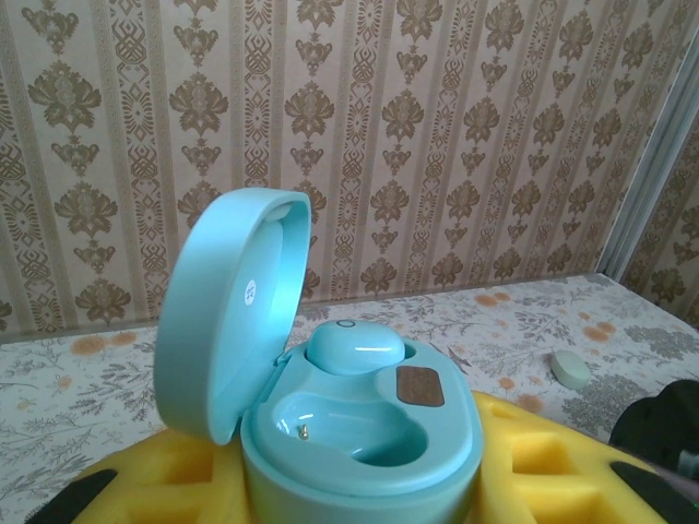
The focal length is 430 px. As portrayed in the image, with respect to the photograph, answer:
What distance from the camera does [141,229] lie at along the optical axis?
572 millimetres

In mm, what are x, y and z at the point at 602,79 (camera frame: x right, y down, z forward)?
(428, -316, 724)

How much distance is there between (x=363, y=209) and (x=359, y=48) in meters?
0.23

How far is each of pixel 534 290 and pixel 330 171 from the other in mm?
460

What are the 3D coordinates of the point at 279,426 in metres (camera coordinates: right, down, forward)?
(-0.011, 0.025, 0.065)

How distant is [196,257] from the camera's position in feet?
0.17

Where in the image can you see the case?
(360, 459)

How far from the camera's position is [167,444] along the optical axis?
6.9 centimetres

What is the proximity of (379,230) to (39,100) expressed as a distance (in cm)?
47.7

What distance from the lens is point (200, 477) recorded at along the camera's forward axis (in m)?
0.07

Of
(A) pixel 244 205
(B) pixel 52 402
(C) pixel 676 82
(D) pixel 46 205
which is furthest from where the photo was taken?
(C) pixel 676 82

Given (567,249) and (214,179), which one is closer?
(214,179)

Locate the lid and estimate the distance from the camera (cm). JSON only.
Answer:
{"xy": [224, 306], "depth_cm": 5.0}

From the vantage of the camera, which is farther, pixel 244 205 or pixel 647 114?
pixel 647 114

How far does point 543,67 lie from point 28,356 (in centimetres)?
83.6

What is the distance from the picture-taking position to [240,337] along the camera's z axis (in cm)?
8.1

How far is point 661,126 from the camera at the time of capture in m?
0.81

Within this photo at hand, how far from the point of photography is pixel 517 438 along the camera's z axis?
68 mm

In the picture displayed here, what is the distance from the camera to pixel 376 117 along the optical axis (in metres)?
0.61
